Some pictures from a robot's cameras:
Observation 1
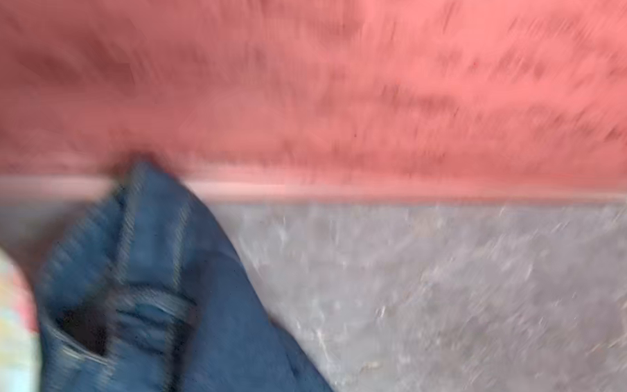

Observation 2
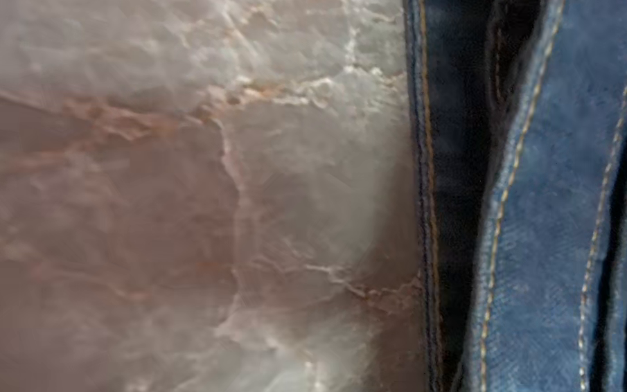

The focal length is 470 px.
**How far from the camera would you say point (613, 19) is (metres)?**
Looks like 0.093 m.

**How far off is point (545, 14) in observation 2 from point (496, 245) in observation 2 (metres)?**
Just about 0.041 m.

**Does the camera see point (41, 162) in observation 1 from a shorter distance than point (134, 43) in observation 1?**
no

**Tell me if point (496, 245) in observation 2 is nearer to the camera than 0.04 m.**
no

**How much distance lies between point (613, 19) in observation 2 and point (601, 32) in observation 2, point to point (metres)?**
About 0.005 m apart.

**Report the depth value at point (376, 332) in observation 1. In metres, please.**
Its depth is about 0.429 m.

